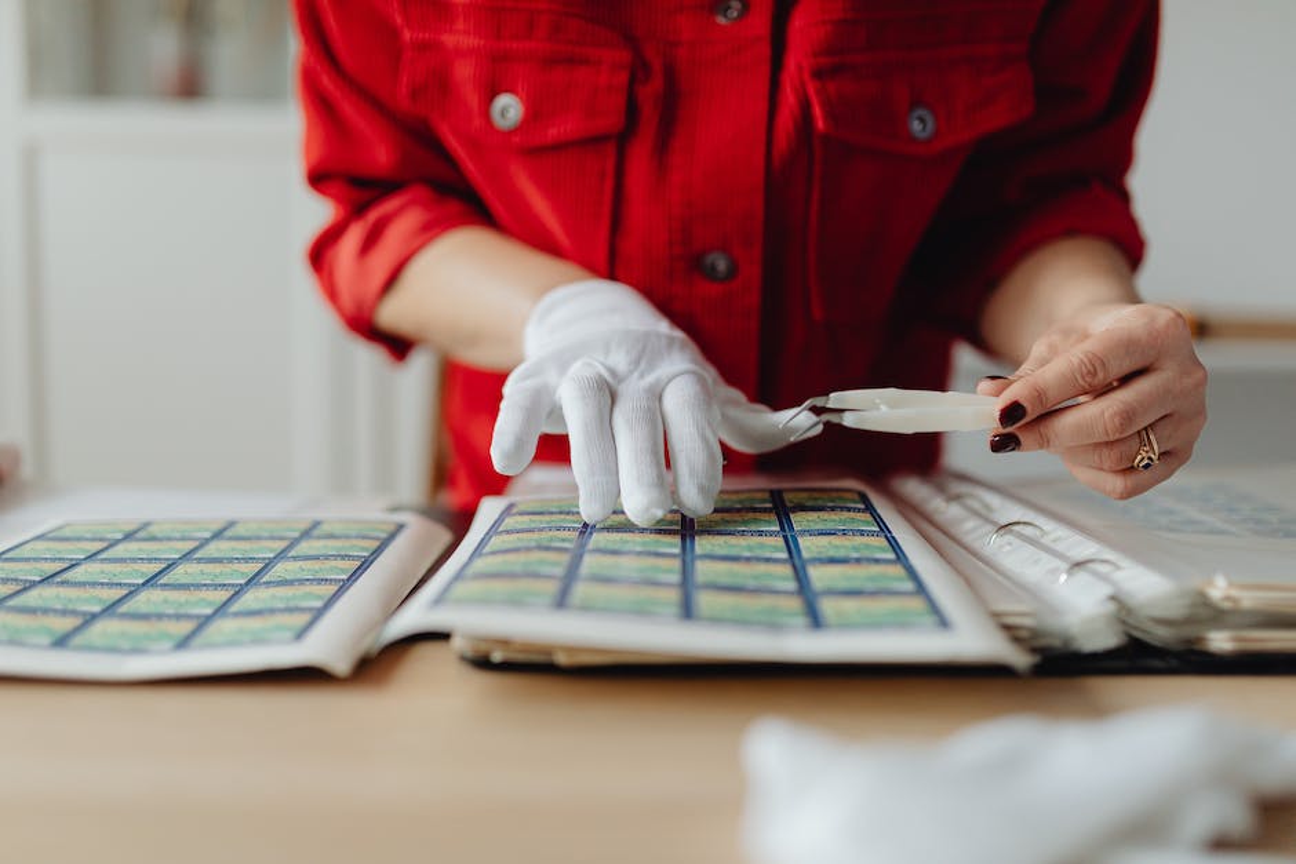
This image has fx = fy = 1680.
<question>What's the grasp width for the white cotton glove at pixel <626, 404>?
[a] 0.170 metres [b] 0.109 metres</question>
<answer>[b]</answer>
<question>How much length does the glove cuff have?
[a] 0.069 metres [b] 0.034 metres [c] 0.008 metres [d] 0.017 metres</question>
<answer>[a]</answer>
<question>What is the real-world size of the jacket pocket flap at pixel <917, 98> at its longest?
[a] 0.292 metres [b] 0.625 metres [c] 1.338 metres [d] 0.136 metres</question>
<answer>[d]</answer>
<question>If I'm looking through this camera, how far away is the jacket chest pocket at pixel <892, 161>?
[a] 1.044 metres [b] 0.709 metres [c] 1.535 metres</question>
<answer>[a]</answer>
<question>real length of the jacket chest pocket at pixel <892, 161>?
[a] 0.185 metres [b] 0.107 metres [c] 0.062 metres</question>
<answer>[a]</answer>
